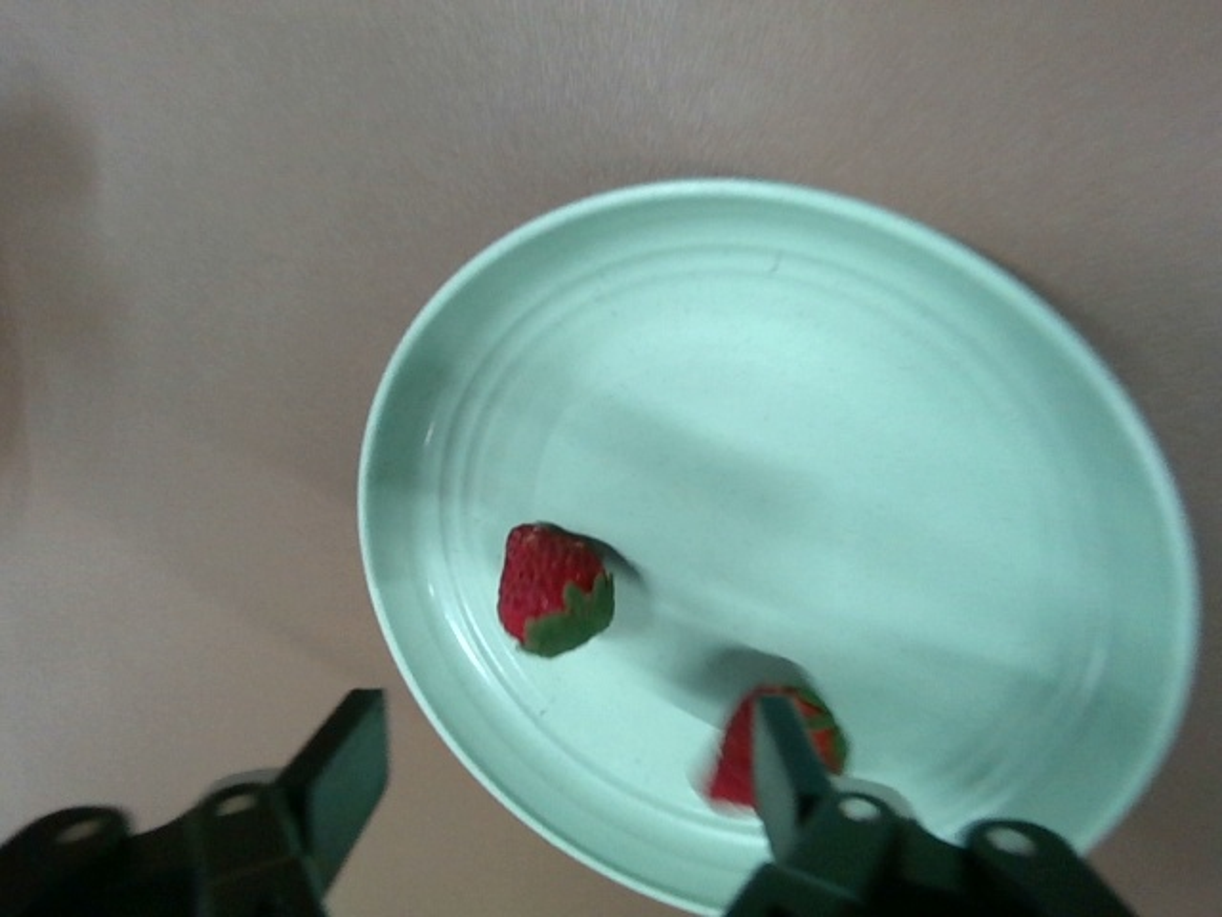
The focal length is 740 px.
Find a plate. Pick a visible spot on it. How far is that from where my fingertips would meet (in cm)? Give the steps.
Where the fingertips would meet: pixel (570, 746), depth ≈ 16.4 cm
Plate: pixel (917, 381), depth ≈ 16.2 cm
Ahead = object depth - fingertip depth = 16.2 - 16.4 = -0.2 cm
Right of the fingertips ≈ 7.6 cm
Down from the fingertips ≈ -8.1 cm
Total distance = sqrt(ahead^2 + right^2 + down^2) = sqrt((-0.2)^2 + 7.6^2 + (-8.1)^2) = 11.1 cm
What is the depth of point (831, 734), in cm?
19.1
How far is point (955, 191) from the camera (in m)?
0.15
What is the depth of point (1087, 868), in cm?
9.6
